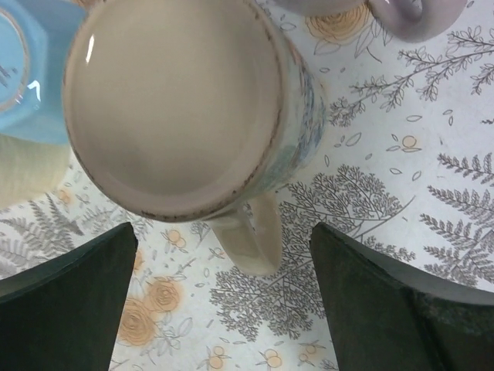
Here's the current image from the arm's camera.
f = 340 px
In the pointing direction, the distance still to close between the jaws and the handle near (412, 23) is 0.092 m.
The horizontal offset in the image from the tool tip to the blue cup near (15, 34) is 0.091 m left.
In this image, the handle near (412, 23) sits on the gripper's right.
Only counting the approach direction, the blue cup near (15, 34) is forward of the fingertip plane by 0.063 m.
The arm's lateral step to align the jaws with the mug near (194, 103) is 0.007 m left.
